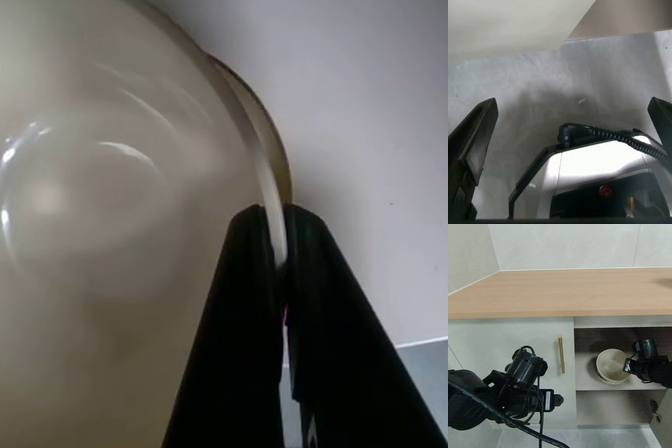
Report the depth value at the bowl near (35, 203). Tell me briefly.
The camera is 188 mm from the bowl near (35, 203).

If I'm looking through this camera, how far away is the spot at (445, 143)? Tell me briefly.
Roughly 191 mm from the viewpoint.

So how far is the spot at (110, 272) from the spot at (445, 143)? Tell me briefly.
Roughly 141 mm in a straight line.

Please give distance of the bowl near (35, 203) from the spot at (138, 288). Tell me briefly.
Best guess: 51 mm.

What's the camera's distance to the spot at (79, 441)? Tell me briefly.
It's roughly 166 mm from the lens.

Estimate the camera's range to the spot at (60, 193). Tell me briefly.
Roughly 186 mm from the viewpoint.

